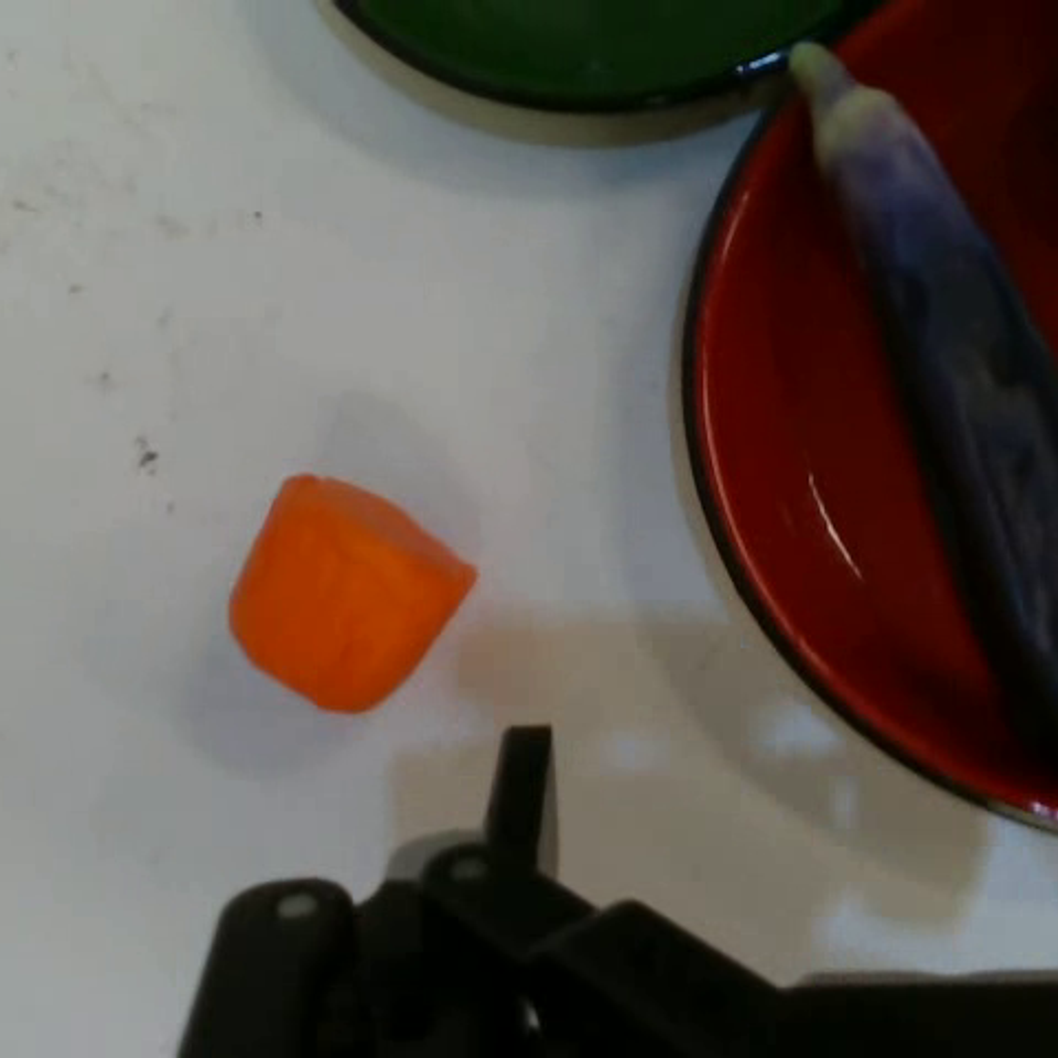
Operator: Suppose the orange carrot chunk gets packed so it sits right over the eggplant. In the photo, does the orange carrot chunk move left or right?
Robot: right
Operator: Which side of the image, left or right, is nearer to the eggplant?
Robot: right
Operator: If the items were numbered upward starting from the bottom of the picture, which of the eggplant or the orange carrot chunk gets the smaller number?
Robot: the orange carrot chunk
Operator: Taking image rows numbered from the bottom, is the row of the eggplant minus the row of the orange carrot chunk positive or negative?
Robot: positive
